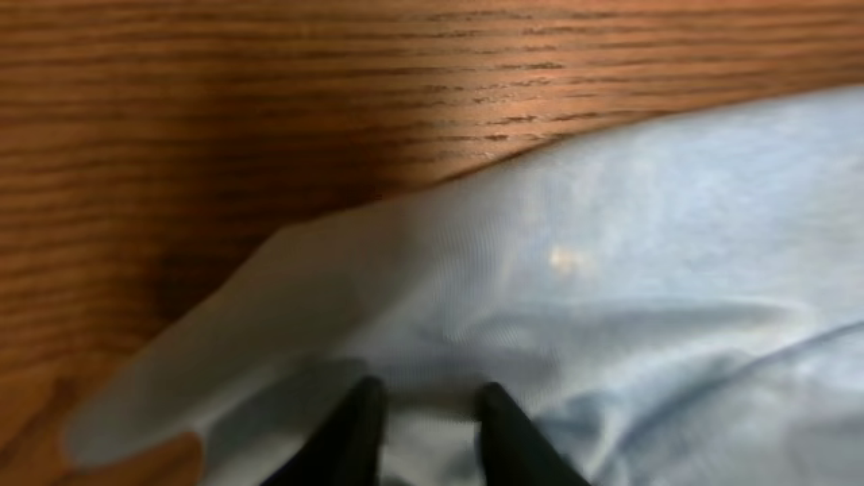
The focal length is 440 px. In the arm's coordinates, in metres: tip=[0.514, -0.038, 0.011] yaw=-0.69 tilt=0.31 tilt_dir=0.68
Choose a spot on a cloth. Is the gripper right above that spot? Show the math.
Cloth: at (623, 276)
Where the gripper would land: (426, 379)
Offset right in the picture ~ 0.049 m
Offset up in the picture ~ 0.024 m
Picture right, in the arm's axes = (cos(yaw), sin(yaw)) = (cos(-0.69), sin(-0.69)) = (0.771, -0.637)
Picture up, in the arm's axes = (-sin(yaw), cos(yaw)) = (0.637, 0.771)
Move = offset right * picture right + offset up * picture up = 0.049 * (0.771, -0.637) + 0.024 * (0.637, 0.771) = (0.053, -0.013) m
New position = tip + move = (0.514, -0.038) + (0.053, -0.013) = (0.567, -0.051) m
Length of the move = sqrt(0.053**2 + (-0.013)**2) = 0.055 m
Lined up (within 0.02 m)? 0.055 >= 0.02, so no
